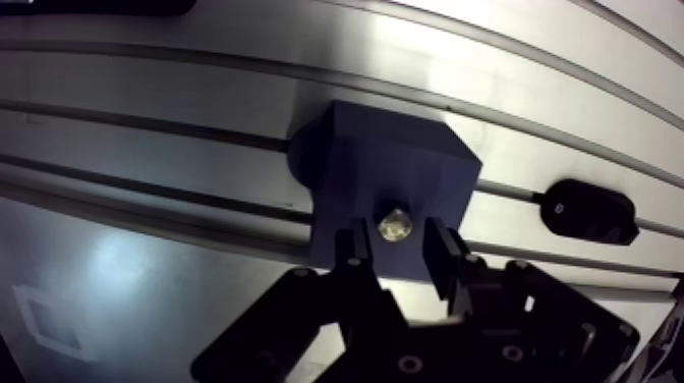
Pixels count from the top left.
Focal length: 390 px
The camera sees the slotted table at 153,122 at a depth of 24.9 cm.
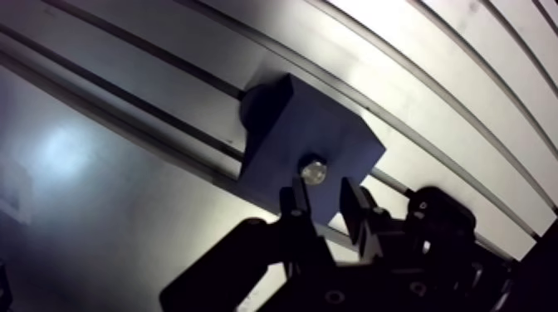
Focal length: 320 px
The camera sees the slotted table at 431,90 at a depth of 25.4 cm.
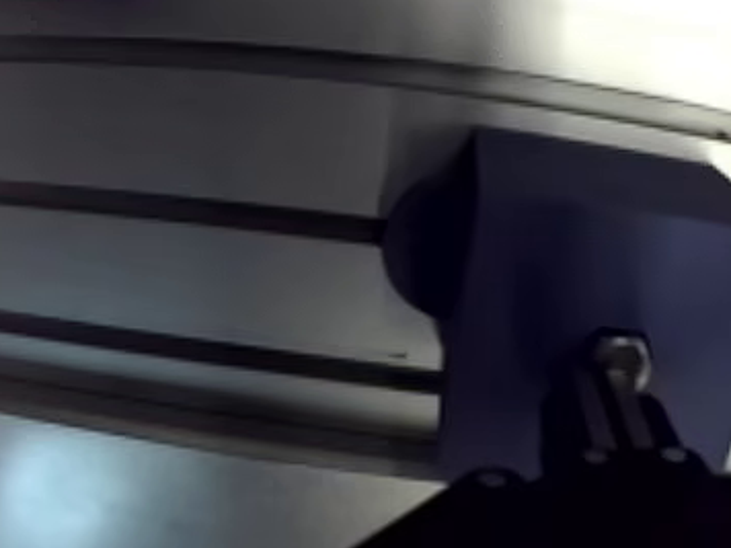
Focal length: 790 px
The camera sees the blue block at 608,241 at a depth of 16.5 cm.
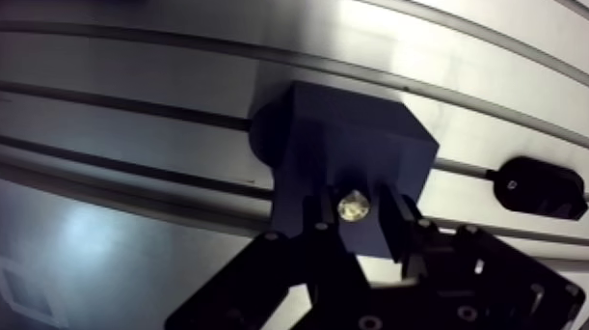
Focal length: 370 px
The camera sees the blue block at 352,148 at a depth of 17.6 cm.
